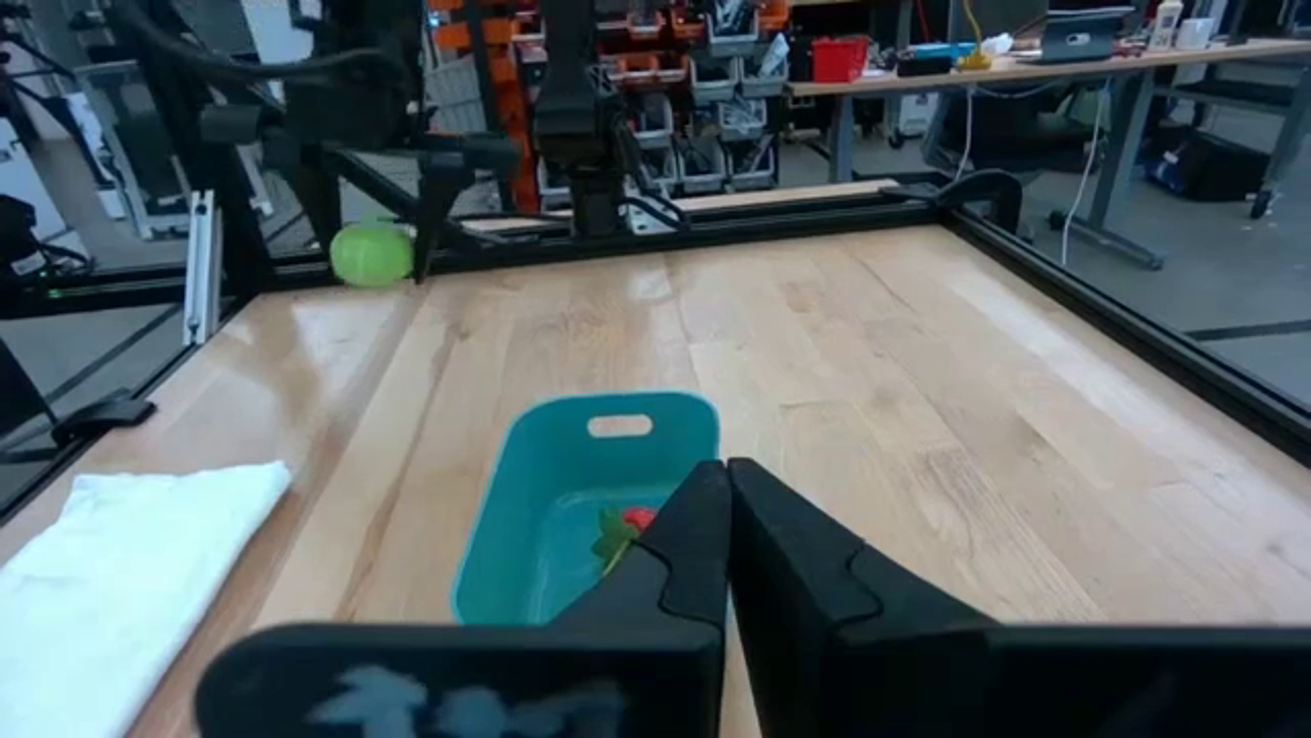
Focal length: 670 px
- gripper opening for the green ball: 0.050 m
